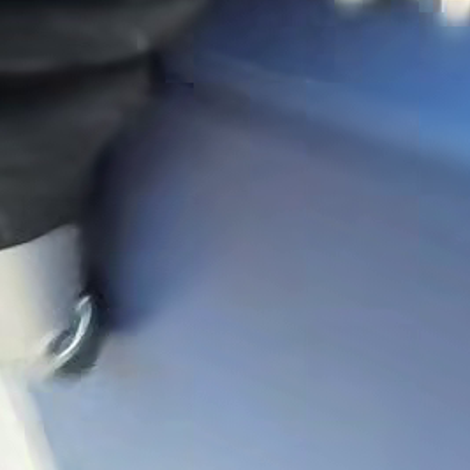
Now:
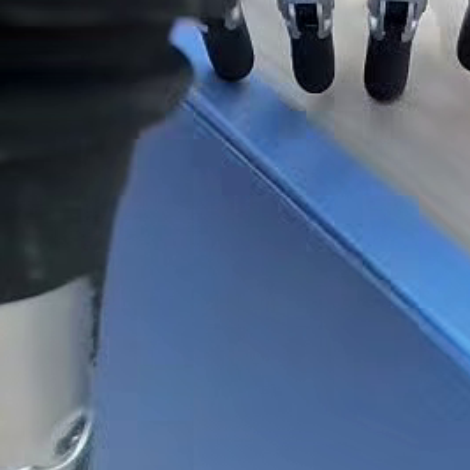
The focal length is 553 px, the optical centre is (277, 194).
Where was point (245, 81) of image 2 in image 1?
moved
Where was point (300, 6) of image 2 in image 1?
moved
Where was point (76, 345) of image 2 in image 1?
on the gripper
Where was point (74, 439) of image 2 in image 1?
on the gripper
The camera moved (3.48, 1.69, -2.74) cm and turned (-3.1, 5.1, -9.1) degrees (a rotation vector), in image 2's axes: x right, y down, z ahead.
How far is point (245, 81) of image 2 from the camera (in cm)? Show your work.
Match in image 1: it moved, so can't triangulate
Estimated depth ≈ 15.6 cm
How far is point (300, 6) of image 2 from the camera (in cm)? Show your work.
Match in image 1: it moved, so can't triangulate
Estimated depth ≈ 14.5 cm
